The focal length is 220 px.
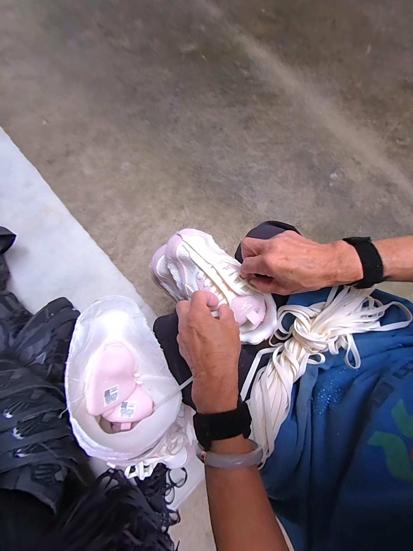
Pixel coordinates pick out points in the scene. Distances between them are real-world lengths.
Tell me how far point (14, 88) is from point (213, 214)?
1.197 metres

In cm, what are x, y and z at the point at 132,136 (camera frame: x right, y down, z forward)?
(-31.2, -59.4, 104.4)

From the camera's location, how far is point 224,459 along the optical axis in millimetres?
190

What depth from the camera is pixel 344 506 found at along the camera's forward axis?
211 mm

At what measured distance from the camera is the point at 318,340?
1.019 feet

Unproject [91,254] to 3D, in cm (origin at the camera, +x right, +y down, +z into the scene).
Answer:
(-40.6, -7.0, 84.6)

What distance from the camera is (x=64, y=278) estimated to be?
81.9cm

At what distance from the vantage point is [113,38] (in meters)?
1.280

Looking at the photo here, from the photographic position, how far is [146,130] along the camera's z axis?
1.050 meters

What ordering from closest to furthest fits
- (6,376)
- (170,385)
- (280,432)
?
(280,432)
(170,385)
(6,376)

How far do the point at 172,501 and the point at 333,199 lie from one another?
1.140 m

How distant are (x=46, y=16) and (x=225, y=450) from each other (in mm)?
2207

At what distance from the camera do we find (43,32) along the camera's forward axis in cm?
137.2

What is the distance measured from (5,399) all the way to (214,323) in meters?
0.521

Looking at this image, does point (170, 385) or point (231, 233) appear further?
point (231, 233)

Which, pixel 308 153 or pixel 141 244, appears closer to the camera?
pixel 141 244

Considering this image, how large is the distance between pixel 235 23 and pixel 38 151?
1271mm

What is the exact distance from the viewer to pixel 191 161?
0.975 metres

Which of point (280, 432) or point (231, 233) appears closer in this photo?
point (280, 432)

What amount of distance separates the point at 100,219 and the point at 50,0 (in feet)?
5.099

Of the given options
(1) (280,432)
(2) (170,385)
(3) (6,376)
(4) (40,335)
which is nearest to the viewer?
(1) (280,432)

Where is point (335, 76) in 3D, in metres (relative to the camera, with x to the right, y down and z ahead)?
(0.641, -0.966, 1.114)

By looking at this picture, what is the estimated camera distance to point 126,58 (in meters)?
1.233
